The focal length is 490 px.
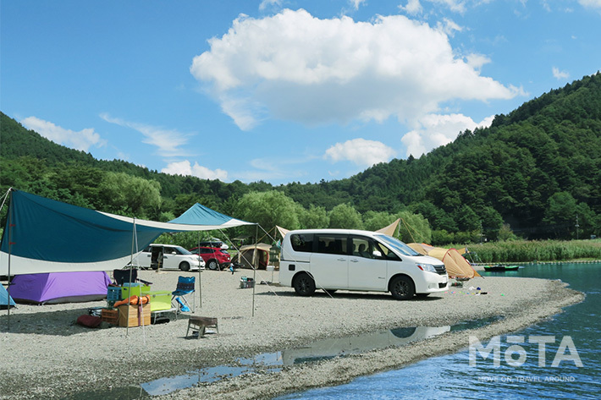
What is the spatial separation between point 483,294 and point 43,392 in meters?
14.7

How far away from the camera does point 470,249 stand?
166 ft

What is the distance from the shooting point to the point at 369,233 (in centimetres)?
1568

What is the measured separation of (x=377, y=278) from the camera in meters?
15.3

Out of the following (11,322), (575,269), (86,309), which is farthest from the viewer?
(575,269)

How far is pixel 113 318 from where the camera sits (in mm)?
11031

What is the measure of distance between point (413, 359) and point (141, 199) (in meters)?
75.0

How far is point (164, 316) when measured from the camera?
12.3m

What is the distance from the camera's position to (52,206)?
10.5 m

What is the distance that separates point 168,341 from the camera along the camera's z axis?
369 inches

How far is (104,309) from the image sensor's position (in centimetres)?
1114

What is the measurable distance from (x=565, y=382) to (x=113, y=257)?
10.4 meters

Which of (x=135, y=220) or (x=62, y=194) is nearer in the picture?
(x=135, y=220)

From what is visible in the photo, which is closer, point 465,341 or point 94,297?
point 465,341

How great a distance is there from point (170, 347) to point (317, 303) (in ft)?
21.3

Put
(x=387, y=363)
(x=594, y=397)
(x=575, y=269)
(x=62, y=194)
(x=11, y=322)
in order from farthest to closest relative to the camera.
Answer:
(x=62, y=194) → (x=575, y=269) → (x=11, y=322) → (x=387, y=363) → (x=594, y=397)

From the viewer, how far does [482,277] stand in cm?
2562

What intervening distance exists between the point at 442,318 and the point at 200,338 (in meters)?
6.05

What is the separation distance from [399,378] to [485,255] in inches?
1719

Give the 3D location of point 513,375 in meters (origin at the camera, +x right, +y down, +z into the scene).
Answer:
(3.26, 2.69, 7.55)

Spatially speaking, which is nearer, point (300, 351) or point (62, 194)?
point (300, 351)

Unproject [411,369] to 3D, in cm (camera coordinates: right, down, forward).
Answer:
(174, 265, 770)

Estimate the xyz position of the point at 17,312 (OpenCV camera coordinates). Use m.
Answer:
(-7.50, 2.98, 13.09)
